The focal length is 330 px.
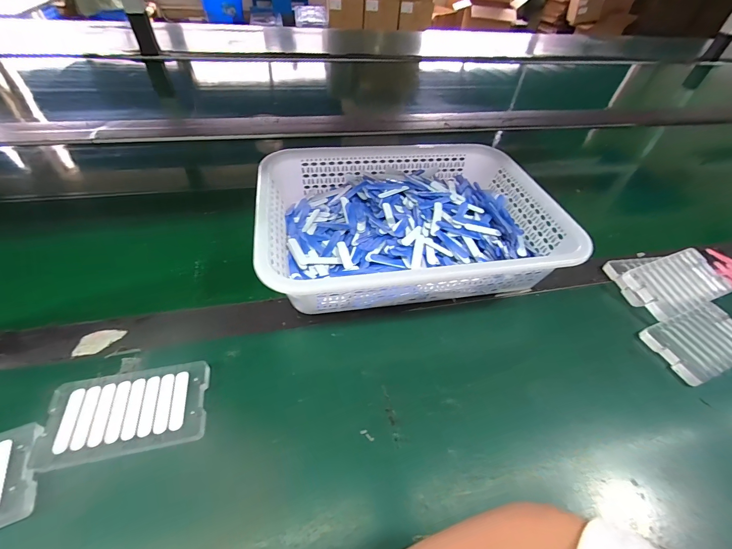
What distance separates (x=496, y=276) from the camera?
358 mm

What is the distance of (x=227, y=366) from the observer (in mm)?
323

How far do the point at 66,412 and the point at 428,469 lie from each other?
12.09 inches

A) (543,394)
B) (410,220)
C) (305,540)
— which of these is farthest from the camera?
(410,220)

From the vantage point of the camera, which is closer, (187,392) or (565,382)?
(187,392)

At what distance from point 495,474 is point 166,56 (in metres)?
1.193

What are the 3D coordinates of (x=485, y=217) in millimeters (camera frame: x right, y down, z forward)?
(165, -79, 449)

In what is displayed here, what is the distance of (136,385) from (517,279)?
39.7 cm

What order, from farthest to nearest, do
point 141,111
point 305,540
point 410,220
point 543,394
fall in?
point 141,111 > point 410,220 > point 543,394 > point 305,540

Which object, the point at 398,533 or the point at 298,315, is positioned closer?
the point at 398,533

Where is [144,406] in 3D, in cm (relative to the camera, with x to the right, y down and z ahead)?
(-19.1, 11.4, 28.1)

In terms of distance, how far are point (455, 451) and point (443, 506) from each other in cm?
4.3

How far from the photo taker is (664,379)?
1.111 feet

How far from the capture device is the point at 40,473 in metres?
0.251

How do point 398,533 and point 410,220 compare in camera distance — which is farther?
point 410,220

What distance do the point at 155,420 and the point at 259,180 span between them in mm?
273

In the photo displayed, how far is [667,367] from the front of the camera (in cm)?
34.3

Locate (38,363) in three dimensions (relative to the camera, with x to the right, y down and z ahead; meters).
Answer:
(-0.310, 0.084, 0.309)

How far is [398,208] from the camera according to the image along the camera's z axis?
43.7 centimetres

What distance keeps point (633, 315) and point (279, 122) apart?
0.683 metres

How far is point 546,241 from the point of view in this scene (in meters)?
0.402

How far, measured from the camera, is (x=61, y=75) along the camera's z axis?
0.808 m

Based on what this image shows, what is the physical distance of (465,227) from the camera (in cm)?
42.2
